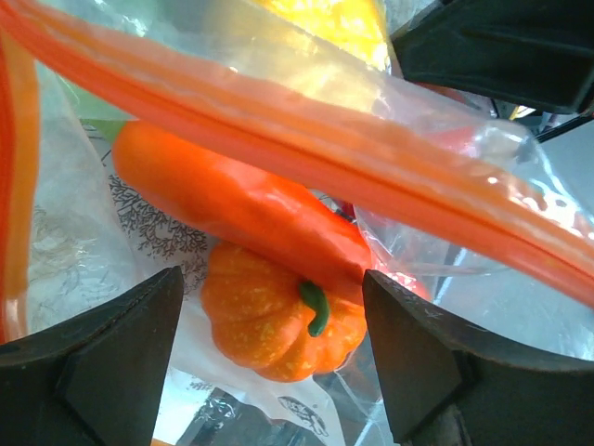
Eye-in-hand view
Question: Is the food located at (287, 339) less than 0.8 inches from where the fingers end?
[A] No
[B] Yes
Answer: [A]

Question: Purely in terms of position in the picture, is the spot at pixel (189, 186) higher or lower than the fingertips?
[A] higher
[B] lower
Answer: [A]

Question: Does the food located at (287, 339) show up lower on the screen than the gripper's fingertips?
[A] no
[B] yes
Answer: [B]

